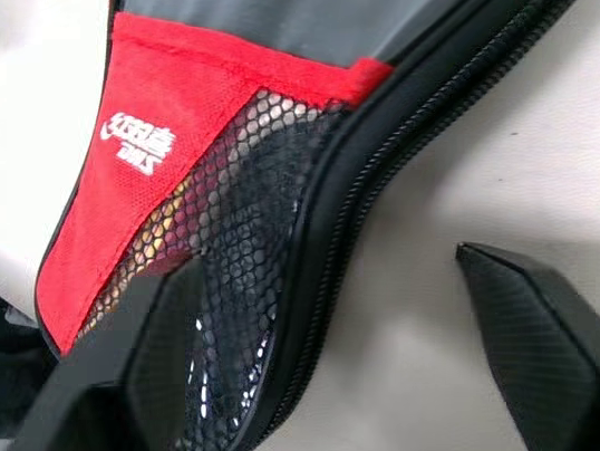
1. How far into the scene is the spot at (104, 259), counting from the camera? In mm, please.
About 154mm
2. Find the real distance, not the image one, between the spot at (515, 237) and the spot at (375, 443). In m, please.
About 0.066m
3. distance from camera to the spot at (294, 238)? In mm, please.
About 109mm
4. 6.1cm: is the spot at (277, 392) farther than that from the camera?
Yes
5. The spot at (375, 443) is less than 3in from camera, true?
No
